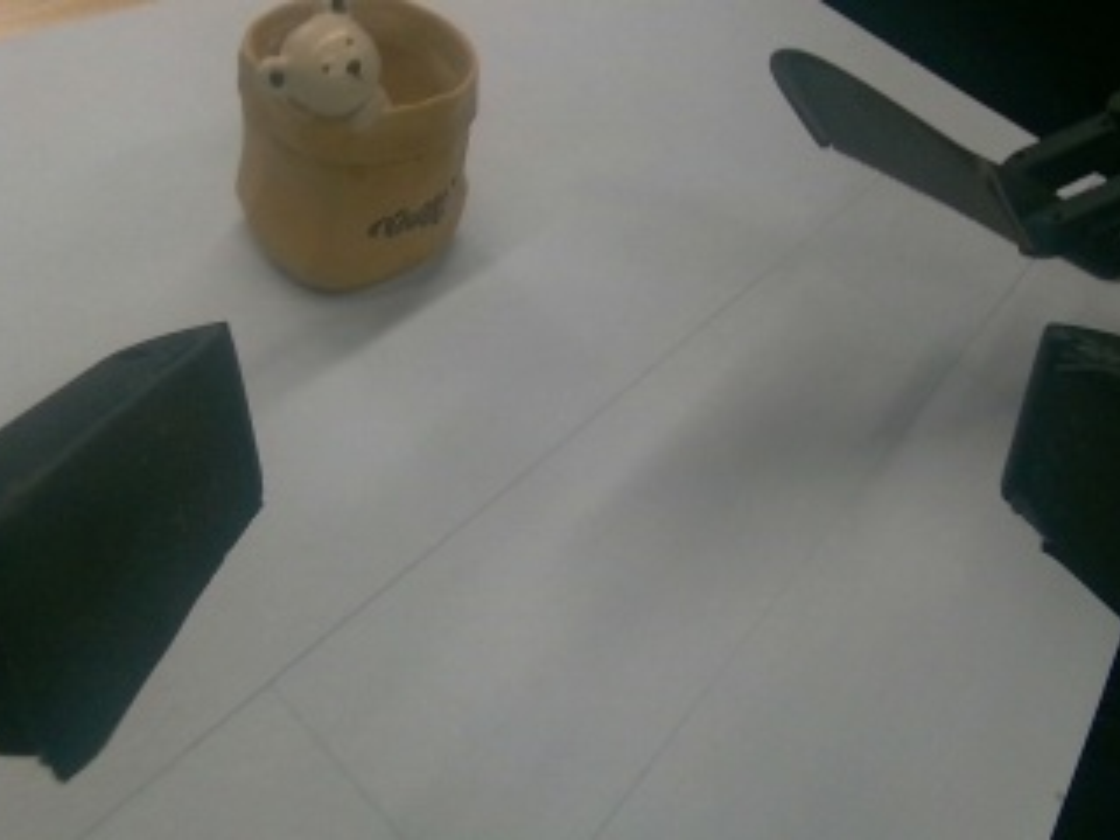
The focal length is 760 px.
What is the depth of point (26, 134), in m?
0.298
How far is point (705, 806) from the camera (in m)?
0.218
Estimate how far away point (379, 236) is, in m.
0.271
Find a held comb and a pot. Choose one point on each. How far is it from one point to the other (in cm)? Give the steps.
Held comb: at (890, 141), depth ≈ 21.5 cm
Pot: at (355, 148), depth ≈ 23.9 cm
Difference in the image plane ≈ 15.9 cm
Depth difference = 23.9 − 21.5 = 2.4 cm
Straight-line distance = √(difference in the image plane² + depth difference²) = √(15.9² + 2.4²) = 16.1 cm
